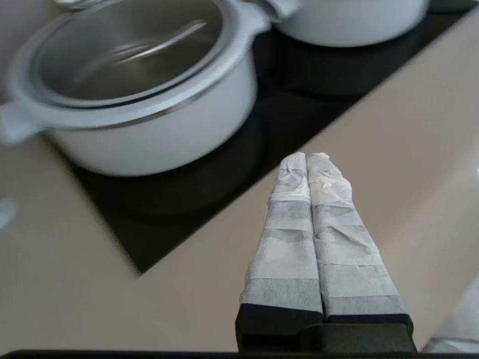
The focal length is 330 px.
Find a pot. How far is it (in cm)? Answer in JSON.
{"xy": [132, 127], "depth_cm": 37.7}
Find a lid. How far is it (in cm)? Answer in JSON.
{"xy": [128, 46], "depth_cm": 59.9}
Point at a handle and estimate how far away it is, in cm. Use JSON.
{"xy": [192, 26], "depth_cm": 57.7}
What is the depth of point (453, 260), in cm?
36.7
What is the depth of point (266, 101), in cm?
53.9
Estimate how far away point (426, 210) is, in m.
0.408
